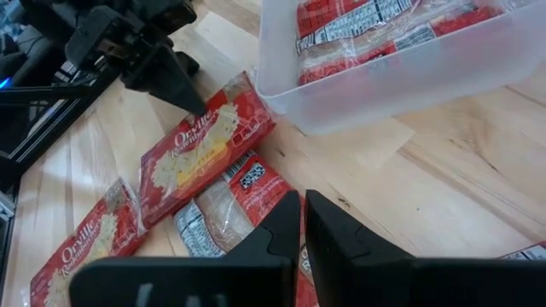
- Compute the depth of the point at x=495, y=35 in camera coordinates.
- About 0.159 m
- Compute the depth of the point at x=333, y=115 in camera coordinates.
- About 0.229 m
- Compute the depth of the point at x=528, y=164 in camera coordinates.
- About 0.158 m
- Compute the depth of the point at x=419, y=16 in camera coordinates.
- About 0.238 m
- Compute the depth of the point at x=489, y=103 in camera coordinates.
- About 0.184 m
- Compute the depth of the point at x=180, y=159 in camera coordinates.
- About 0.274 m
